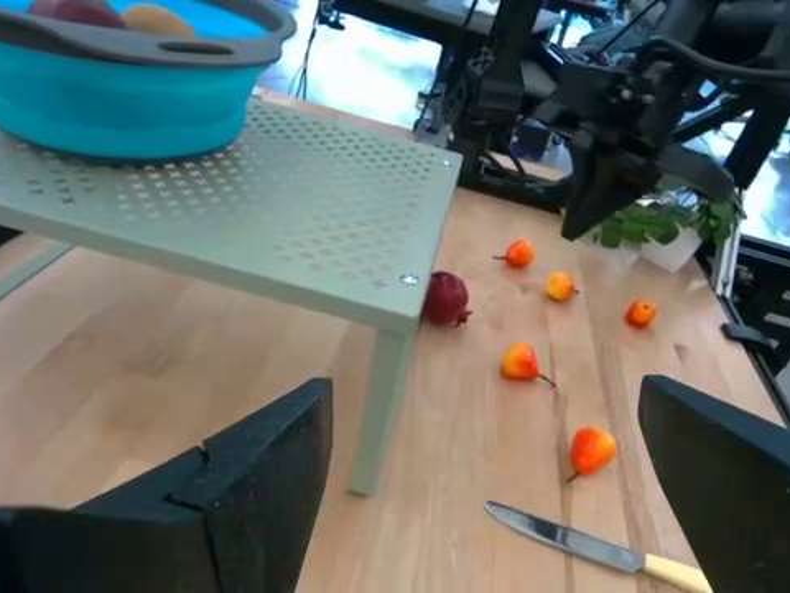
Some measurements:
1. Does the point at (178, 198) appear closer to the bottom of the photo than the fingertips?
No.
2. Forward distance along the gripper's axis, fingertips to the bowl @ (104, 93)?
About 17.0 centimeters, forward only.
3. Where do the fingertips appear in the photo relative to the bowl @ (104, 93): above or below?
The fingertips appear below the bowl @ (104, 93) in the photo.
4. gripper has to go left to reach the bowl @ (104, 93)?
Yes.
